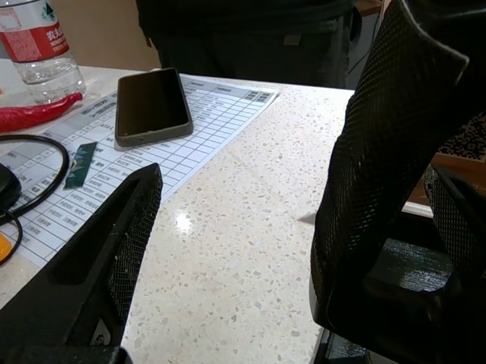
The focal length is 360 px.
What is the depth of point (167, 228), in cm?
27.4
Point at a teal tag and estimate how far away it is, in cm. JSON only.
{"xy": [81, 163], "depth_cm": 34.4}
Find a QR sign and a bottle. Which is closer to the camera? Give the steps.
QR sign: pixel (467, 146), depth ≈ 22.8 cm
Bottle: pixel (20, 13), depth ≈ 36.6 cm
Compare the depths: 22.8 < 36.6
Closer to the camera: QR sign
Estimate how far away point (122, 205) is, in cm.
8.4
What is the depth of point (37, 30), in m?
0.380
